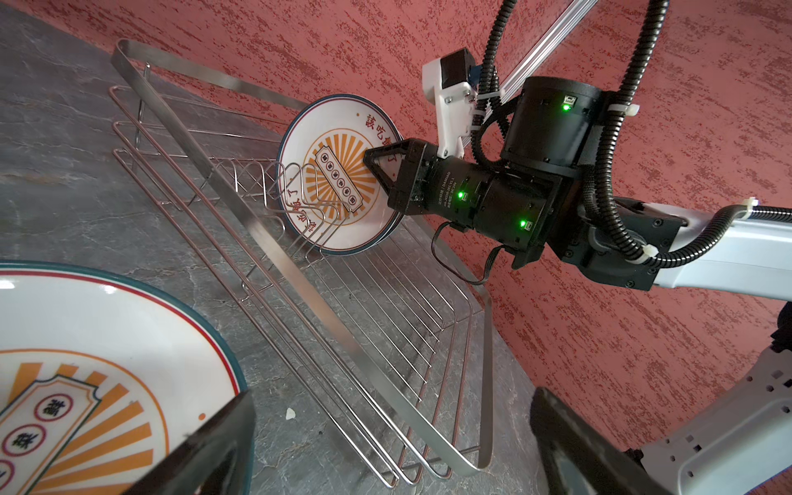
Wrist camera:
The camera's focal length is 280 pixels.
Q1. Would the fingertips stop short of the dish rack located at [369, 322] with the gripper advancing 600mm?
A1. no

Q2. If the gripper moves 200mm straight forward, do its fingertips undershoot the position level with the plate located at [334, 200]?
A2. yes

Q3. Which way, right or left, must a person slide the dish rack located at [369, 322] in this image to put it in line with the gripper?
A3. right

